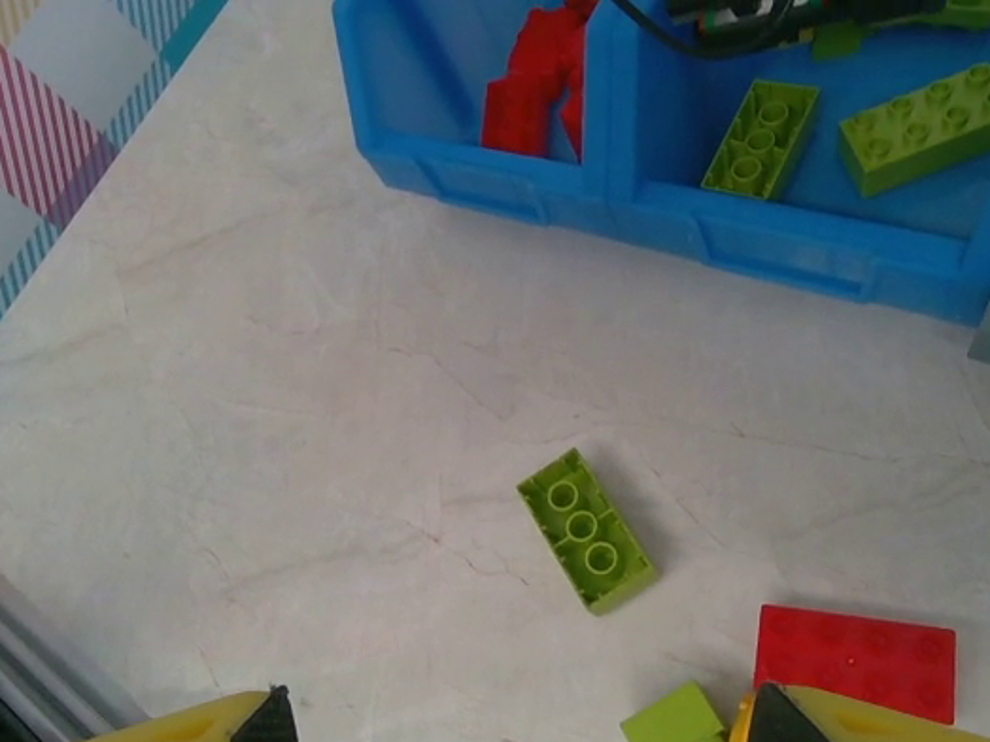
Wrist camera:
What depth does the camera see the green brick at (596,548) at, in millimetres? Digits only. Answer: 304
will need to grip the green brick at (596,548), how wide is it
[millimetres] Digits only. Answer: 30
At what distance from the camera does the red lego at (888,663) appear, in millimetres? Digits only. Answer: 254
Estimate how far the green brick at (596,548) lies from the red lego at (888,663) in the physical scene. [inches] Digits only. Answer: 4.4
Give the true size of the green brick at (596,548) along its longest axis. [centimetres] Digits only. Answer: 6.5
